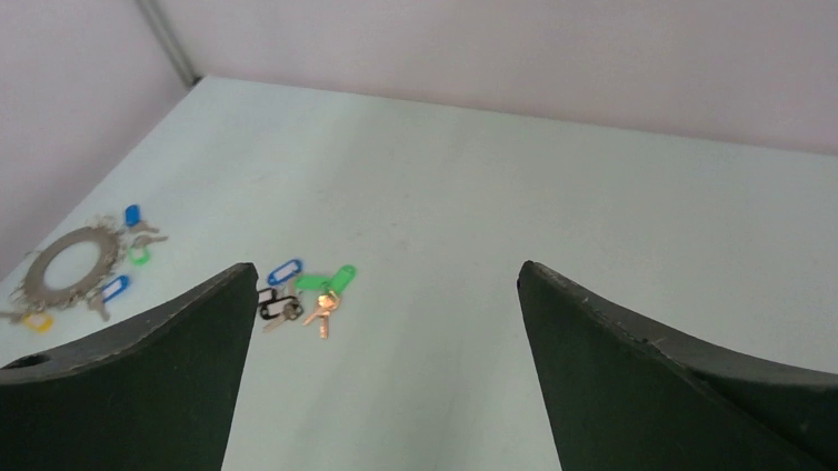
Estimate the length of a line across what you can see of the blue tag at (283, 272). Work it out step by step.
Actual size ≈ 4.7 cm
Edge pixels: (268, 281), (301, 263)
Apparent size = √((301 - 268)² + (281 - 263)²) = 38 px
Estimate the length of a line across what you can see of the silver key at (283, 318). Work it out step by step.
Actual size ≈ 4.2 cm
Edge pixels: (273, 329), (299, 303)
Apparent size = √((299 - 273)² + (329 - 303)²) = 37 px
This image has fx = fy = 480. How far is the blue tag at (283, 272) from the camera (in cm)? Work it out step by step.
Distance = focal length × actual size / apparent size = 480 × 4.7 / 38 = 59.4 cm
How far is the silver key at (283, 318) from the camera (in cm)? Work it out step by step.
Distance = focal length × actual size / apparent size = 480 × 4.2 / 37 = 54.5 cm
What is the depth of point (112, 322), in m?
0.611
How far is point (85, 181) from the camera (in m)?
0.846
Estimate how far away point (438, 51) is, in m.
0.702
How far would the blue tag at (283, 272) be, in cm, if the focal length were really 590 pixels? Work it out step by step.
Distance = focal length × actual size / apparent size = 590 × 4.7 / 38 = 73.0 cm
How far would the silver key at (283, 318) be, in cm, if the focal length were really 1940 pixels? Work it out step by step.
Distance = focal length × actual size / apparent size = 1940 × 4.2 / 37 = 220.2 cm
